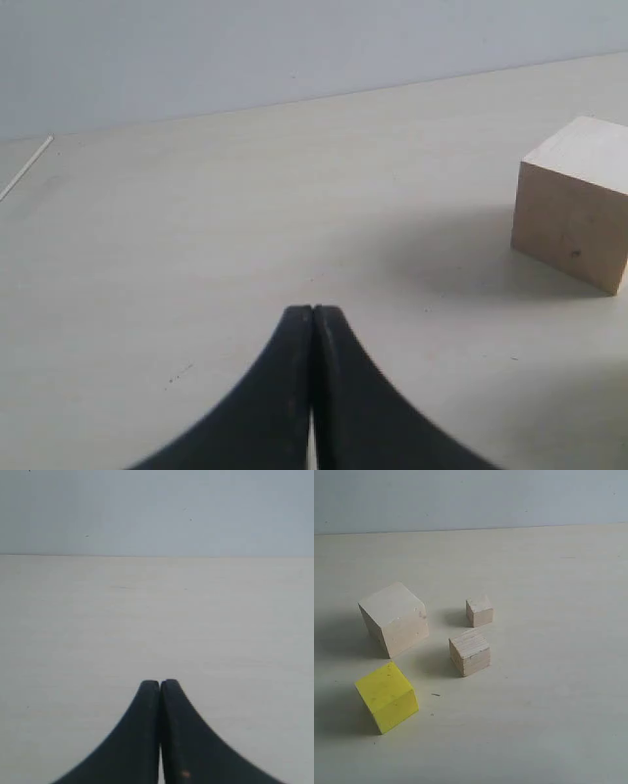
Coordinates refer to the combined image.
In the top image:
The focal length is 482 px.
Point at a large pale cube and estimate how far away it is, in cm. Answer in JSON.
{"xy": [579, 201], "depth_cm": 31.3}
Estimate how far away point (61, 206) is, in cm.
52.3
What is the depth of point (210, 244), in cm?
43.2
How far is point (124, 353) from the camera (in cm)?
34.5
